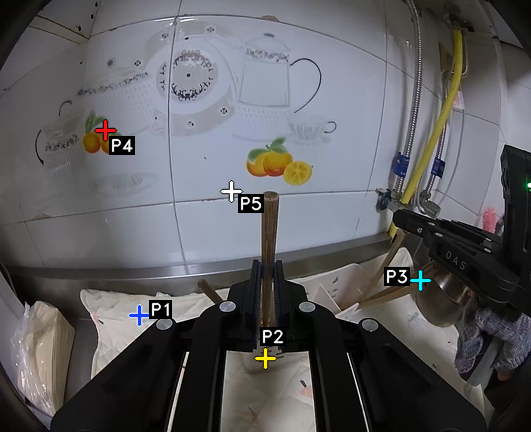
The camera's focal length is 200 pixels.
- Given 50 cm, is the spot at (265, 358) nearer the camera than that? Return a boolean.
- true
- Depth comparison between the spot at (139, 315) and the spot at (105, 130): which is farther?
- the spot at (139, 315)
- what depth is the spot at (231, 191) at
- 27.5 cm
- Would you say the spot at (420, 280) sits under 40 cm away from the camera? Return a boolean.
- true
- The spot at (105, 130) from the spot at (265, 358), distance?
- 36.1 cm
